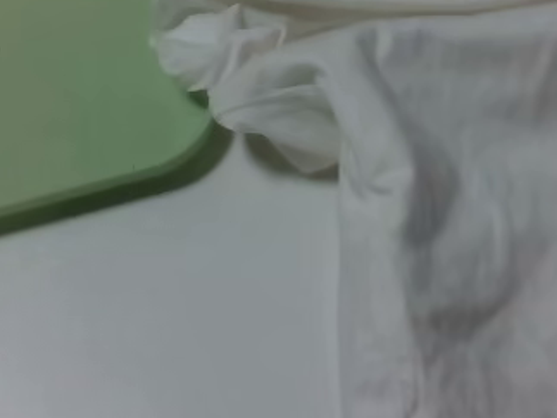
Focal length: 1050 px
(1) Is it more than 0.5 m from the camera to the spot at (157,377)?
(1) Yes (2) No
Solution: 2
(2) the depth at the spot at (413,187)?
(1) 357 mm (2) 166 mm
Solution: 1
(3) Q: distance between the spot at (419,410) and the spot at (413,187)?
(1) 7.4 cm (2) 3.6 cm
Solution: 1
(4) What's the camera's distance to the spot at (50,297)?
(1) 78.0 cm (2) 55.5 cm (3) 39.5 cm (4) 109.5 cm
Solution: 3
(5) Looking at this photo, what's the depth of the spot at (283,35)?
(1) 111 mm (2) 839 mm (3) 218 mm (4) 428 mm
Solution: 4
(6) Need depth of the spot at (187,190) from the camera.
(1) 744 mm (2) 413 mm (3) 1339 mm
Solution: 2
